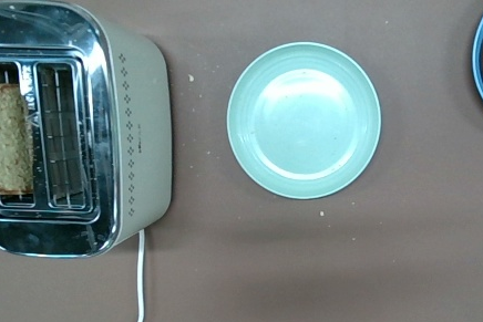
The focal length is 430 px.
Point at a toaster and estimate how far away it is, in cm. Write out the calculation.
Position in the image: (91, 80)
Edge pixels: (54, 1), (76, 256)
Size in pixels = sqrt((76 - 54)^2 + (256 - 1)^2) = 256 px
Real size ≈ 24.3 cm
Distance = focal length * real size / size in pixels = 430 * 24.3 / 256 = 40.8 cm
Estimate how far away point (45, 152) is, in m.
0.42
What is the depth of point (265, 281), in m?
0.63
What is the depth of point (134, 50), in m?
0.46
